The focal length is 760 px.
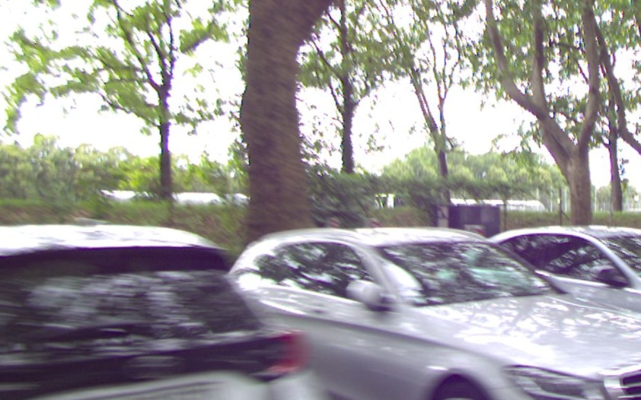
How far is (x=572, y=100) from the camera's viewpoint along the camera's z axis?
151 ft

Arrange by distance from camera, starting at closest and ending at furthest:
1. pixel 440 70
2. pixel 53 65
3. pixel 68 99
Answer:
pixel 53 65, pixel 68 99, pixel 440 70

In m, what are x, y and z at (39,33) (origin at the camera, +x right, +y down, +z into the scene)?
(-10.44, -6.07, 30.64)

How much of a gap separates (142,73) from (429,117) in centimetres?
1291

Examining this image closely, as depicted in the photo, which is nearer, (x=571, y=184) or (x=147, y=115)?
(x=571, y=184)

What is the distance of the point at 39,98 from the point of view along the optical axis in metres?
25.1

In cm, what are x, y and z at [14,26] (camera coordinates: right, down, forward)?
(-971, -539, 2631)

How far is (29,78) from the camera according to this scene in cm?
2478

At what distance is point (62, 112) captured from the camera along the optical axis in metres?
30.3

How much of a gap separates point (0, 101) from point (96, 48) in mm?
3625

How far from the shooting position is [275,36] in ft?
27.0

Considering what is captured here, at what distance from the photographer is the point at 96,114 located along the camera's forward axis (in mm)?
30166

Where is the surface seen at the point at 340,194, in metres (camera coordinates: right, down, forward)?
(0.51, -0.13, 17.50)

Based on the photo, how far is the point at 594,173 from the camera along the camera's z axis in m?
21.4

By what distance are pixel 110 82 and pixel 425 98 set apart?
15353 mm

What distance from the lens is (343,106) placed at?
28058mm

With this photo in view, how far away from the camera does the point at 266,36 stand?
324 inches

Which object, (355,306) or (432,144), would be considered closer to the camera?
(355,306)

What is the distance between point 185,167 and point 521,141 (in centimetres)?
3353

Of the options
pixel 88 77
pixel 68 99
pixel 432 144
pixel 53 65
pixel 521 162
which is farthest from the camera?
pixel 521 162

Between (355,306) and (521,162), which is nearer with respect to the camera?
(355,306)

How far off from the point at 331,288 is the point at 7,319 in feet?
7.02

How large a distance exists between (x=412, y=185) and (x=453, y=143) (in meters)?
14.1
